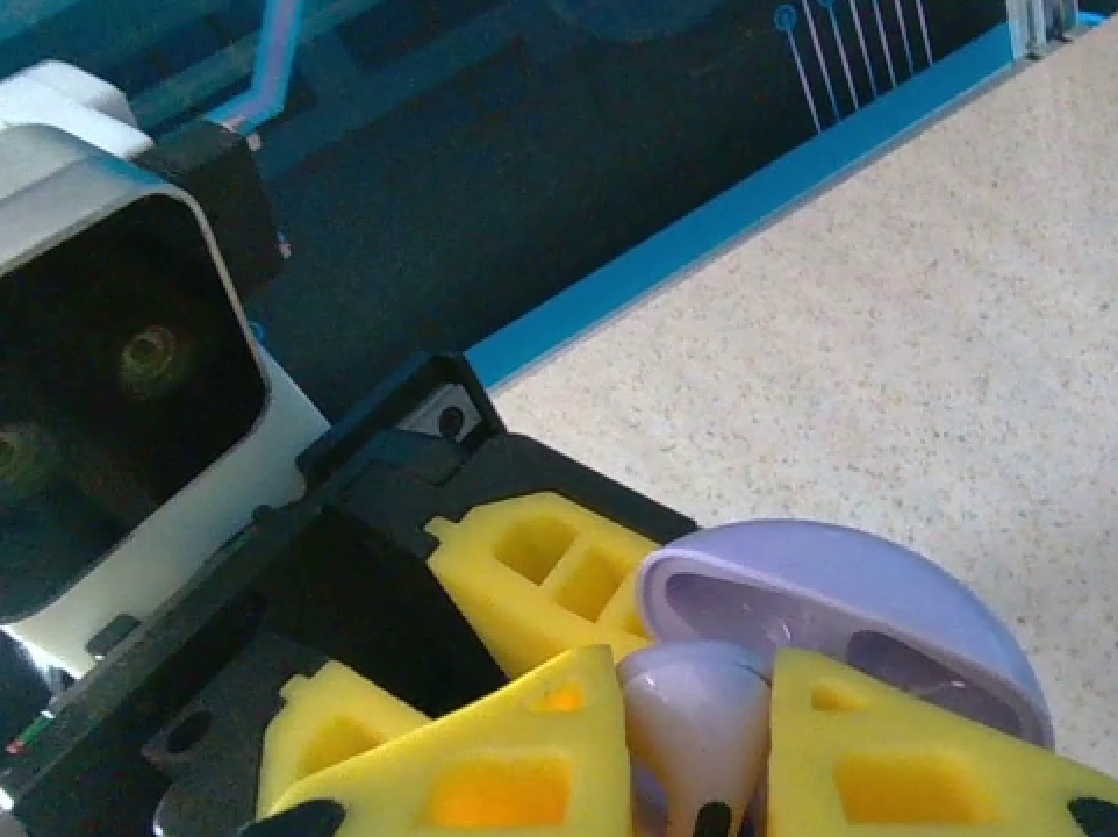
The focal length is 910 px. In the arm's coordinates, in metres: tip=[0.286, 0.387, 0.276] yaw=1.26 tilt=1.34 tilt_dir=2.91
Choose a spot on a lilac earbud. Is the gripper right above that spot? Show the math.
Lilac earbud: at (689, 719)
Going straight down, the gripper lands at: (700, 703)
Error right in the picture ≈ 0.002 m
Error up in the picture ≈ -0.008 m
Picture right, in the arm's axes = (cos(yaw), sin(yaw)) = (cos(1.26), sin(1.26)) = (0.306, 0.952)
Picture up, in the arm's axes = (-sin(yaw), cos(yaw)) = (-0.952, 0.306)
Move = error right × picture right + error up × picture up = 0.002 × (0.306, 0.952) + (-0.008) × (-0.952, 0.306) = (0.008, -0.001) m
Goal = tip + move = (0.286, 0.387) + (0.008, -0.001) = (0.294, 0.386) m
Length of the move = √(0.008² + (-0.001)²) = 0.008 m
Lined up (within 0.02 m)? 0.008 < 0.02, so yes
